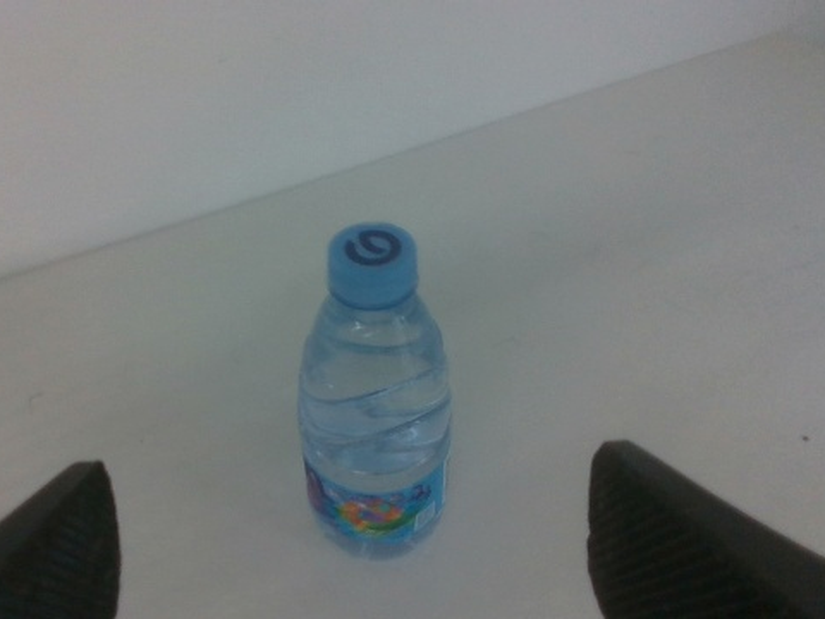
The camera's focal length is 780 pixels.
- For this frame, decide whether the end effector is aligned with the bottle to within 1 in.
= no
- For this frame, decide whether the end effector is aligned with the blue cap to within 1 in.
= yes
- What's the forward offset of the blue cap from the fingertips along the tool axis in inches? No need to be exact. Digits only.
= 6
